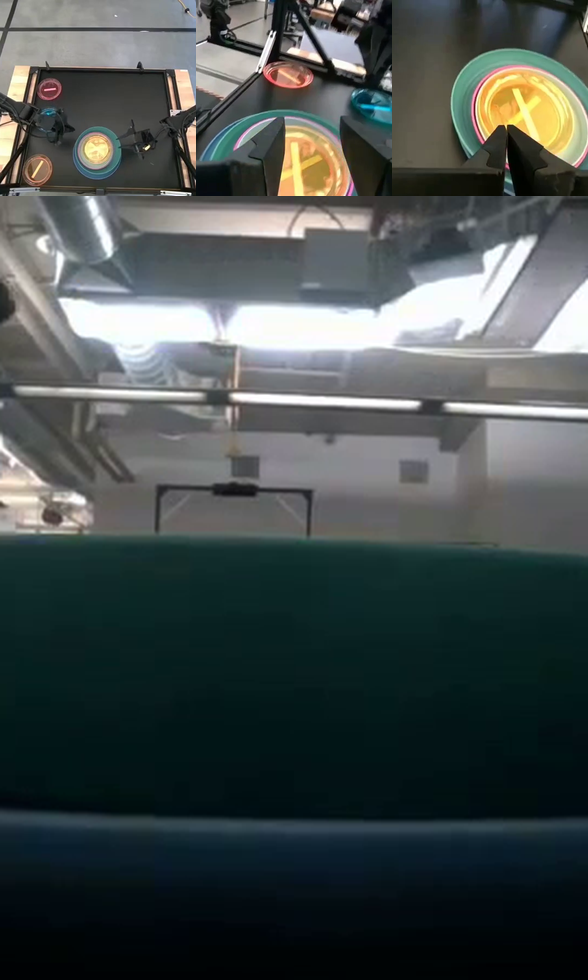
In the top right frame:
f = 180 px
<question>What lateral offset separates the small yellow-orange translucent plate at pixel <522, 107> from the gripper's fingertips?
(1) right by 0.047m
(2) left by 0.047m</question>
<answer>1</answer>
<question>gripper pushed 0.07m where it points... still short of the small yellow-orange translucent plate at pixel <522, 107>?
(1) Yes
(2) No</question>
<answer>1</answer>
